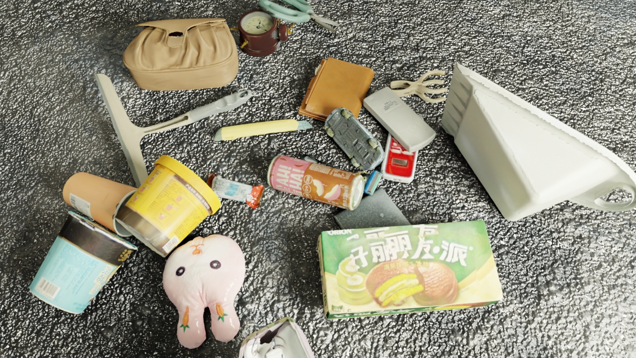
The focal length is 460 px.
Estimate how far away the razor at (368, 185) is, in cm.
75.8
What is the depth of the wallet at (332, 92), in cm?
83.4
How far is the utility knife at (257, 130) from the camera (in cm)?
81.1
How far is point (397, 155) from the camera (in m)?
0.766
